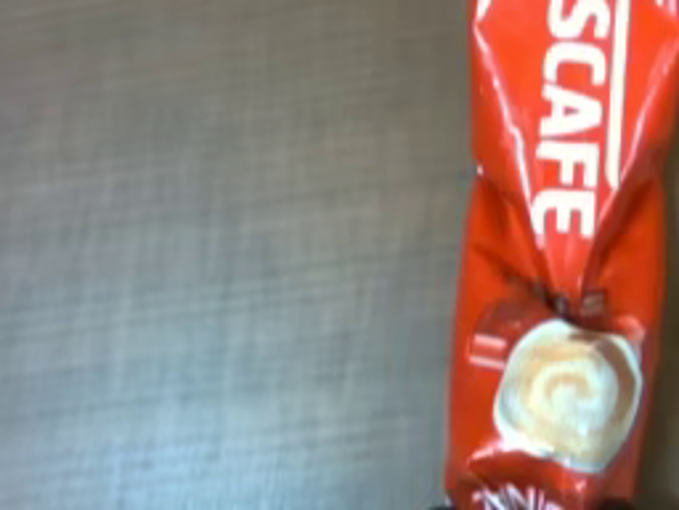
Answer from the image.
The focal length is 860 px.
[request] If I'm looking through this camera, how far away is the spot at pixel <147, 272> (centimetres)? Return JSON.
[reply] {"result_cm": 13.5}
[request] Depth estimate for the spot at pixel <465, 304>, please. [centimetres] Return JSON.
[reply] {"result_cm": 10.3}
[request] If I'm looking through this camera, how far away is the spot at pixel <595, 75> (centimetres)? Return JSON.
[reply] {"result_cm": 10.1}
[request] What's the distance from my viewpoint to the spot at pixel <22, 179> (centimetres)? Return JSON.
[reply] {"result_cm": 14.8}
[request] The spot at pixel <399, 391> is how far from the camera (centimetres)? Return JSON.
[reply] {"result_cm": 11.6}
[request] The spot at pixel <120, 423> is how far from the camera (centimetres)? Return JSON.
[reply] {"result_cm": 12.8}
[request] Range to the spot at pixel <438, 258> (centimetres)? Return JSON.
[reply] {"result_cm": 12.0}
